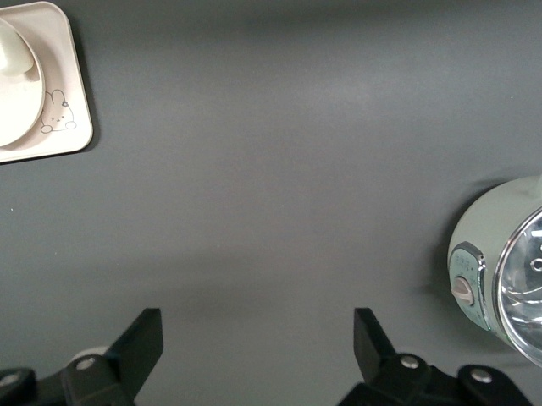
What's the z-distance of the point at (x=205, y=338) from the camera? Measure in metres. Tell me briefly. 0.564 m.
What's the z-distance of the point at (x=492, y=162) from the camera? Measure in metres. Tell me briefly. 0.493 m.
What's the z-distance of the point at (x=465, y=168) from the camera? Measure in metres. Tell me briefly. 0.496 m.
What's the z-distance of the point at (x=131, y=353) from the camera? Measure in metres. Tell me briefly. 0.121 m.
